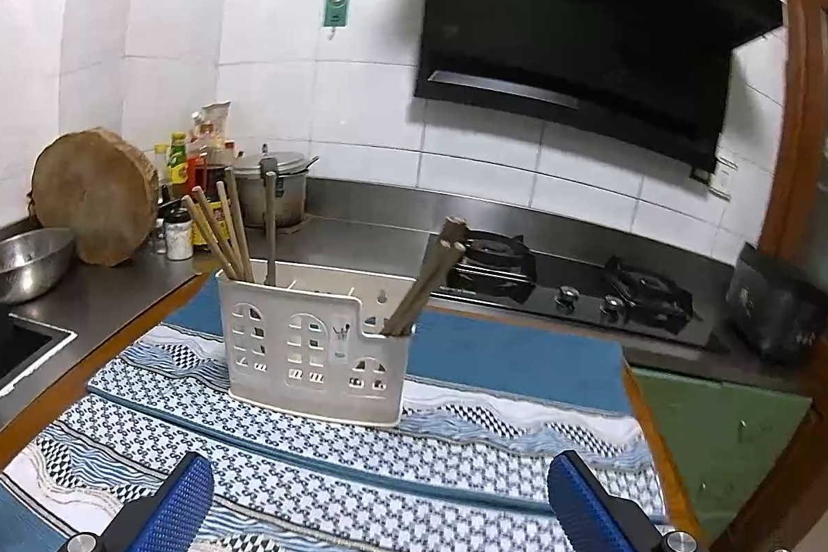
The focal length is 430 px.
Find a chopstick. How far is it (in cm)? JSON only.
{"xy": [223, 258], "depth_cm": 37.1}
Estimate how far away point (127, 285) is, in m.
0.73
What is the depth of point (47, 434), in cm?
35.3
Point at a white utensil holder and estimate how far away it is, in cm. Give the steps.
Pixel: (307, 349)
Edges: (223, 330), (408, 353)
Span in pixels = sqrt((408 - 223)^2 + (353 - 330)^2) = 186 px
Physical span ≈ 18.6 cm
Distance from the camera = focal length * physical span / span in pixels = 430 * 18.6 / 186 = 43.0 cm
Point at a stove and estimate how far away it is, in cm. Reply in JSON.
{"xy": [569, 293], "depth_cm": 81.5}
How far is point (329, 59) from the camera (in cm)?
101.8
